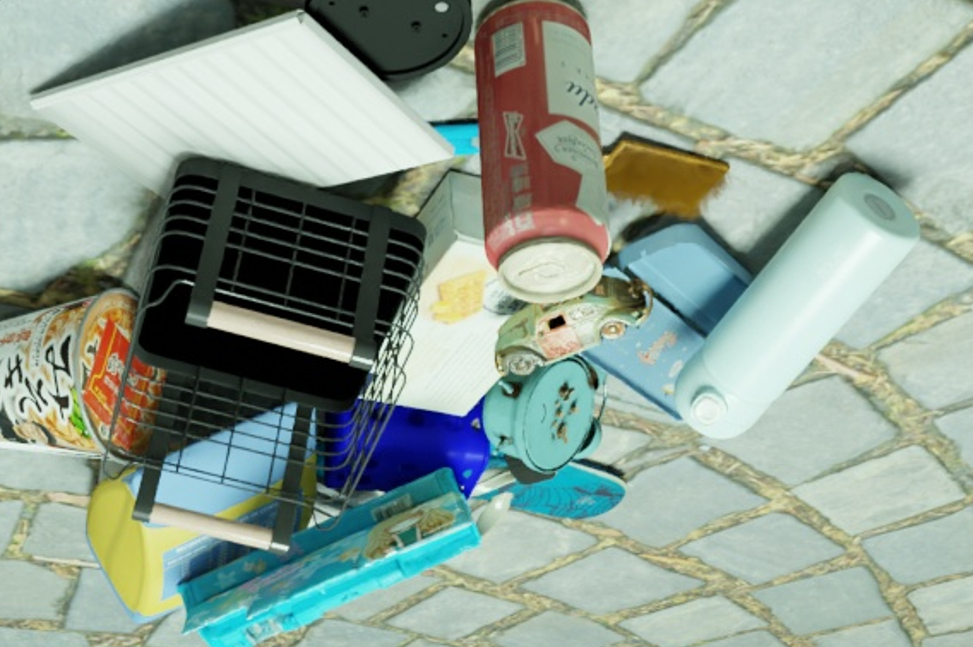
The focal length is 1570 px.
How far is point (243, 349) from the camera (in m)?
0.937
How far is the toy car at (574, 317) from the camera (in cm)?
100.8
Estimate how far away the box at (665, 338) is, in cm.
112.9
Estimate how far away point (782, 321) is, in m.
1.034
